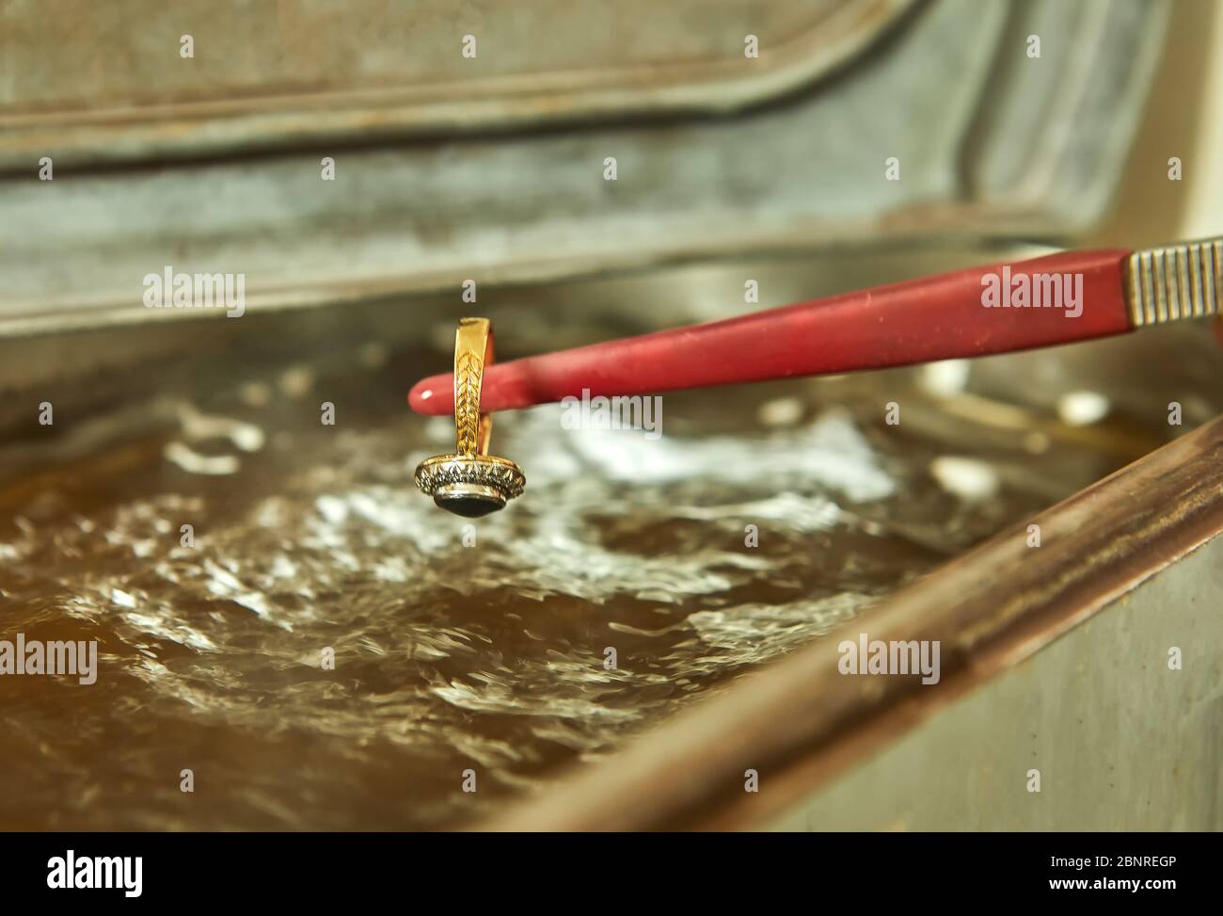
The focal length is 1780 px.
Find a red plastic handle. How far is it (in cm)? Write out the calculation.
Pixel: (830, 337)
Edge pixels: (408, 401), (1123, 288)
Span in the image = √((1123 − 408)² + (401 − 288)²) = 724 px
Physical span ≈ 9.6 cm
Depth = focal length × physical span ÷ span in the image = 1780 × 9.6 ÷ 724 = 23.6 cm
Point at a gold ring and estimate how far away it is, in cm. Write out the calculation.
Pixel: (472, 434)
Edge pixels: (469, 517), (472, 318)
Span in the image = √((472 − 469)² + (517 − 318)²) = 199 px
Physical span ≈ 2.6 cm
Depth = focal length × physical span ÷ span in the image = 1780 × 2.6 ÷ 199 = 23.3 cm
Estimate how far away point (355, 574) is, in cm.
25.0
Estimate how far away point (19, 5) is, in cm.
31.0
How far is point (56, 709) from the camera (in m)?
0.21
